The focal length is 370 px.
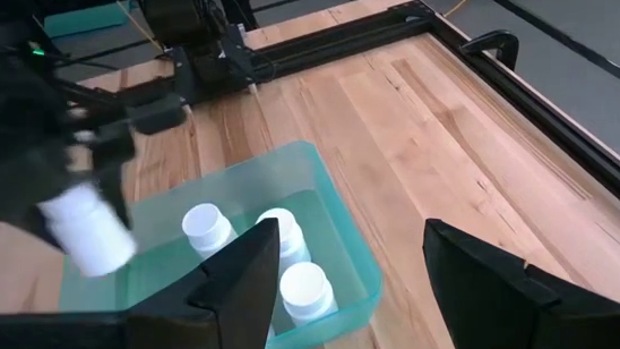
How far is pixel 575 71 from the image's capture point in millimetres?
1706

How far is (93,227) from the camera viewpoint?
25.4 centimetres

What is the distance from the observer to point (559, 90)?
164.8cm

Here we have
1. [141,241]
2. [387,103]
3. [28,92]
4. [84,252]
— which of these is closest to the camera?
[28,92]

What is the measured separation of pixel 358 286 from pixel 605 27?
2.343 meters

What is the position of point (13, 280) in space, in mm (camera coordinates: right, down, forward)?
(-327, 116, 414)

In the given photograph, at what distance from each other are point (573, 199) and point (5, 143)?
0.439m

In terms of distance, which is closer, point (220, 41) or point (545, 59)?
point (220, 41)

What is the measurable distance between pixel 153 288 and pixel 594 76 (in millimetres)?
2056

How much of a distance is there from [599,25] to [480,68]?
204.1 cm

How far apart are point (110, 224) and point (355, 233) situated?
0.183 m

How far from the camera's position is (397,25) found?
23.54 inches

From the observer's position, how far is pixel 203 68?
0.550 m

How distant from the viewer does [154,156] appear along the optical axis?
20.22 inches

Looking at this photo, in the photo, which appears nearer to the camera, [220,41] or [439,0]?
[220,41]

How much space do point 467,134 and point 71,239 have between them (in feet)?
1.327

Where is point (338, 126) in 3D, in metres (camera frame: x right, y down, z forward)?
(0.039, -0.064, 0.484)

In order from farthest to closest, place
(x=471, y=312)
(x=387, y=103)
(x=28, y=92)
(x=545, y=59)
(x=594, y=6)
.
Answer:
(x=594, y=6), (x=545, y=59), (x=387, y=103), (x=28, y=92), (x=471, y=312)

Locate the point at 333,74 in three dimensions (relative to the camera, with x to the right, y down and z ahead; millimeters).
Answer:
(37, -155, 564)

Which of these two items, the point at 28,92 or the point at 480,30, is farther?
the point at 480,30

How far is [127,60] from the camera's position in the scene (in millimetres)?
2394

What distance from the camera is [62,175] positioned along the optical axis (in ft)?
0.664

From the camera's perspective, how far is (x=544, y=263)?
1.037 ft
